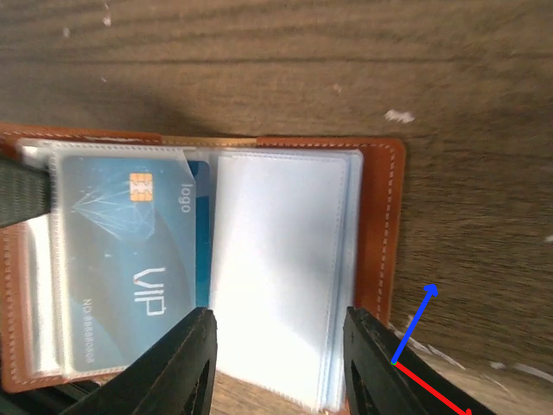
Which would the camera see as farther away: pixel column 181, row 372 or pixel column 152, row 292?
pixel column 152, row 292
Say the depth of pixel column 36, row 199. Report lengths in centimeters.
11.9cm
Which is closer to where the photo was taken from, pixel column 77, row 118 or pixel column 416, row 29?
pixel column 416, row 29
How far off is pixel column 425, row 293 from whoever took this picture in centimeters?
11.9cm
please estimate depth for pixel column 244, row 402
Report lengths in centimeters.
15.1cm
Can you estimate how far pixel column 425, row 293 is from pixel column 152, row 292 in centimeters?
10.5cm
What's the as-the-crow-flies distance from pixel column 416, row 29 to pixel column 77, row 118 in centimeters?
17.7cm
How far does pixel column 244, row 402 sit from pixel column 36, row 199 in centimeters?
12.0cm
